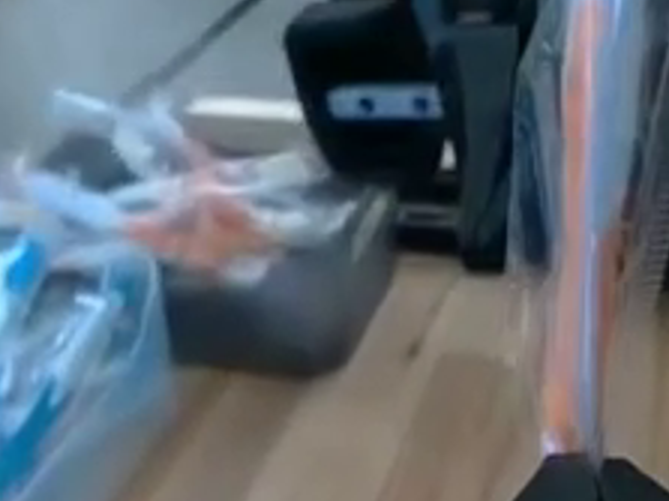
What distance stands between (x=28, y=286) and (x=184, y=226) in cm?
8.5

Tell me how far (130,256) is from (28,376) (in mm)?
74

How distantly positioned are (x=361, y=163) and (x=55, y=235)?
0.687 feet

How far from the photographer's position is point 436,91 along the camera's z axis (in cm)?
31.6

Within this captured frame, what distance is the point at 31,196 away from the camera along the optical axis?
52.6 centimetres

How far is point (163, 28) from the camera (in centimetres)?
353.0

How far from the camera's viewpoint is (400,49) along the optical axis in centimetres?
31.9

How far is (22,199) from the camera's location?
525 mm

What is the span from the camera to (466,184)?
0.827 ft

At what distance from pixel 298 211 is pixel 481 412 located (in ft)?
0.458

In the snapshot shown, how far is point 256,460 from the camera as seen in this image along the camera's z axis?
0.471 metres

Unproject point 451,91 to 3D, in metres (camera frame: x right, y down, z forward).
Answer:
(0.035, -0.046, 0.289)

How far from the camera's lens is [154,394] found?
1.591 feet

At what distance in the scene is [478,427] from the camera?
465 millimetres

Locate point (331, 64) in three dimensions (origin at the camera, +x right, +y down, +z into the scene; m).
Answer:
(0.001, -0.060, 0.328)

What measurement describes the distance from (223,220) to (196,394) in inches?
3.59

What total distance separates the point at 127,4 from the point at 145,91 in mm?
791

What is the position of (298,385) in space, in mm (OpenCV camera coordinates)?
(-17, 71, 512)
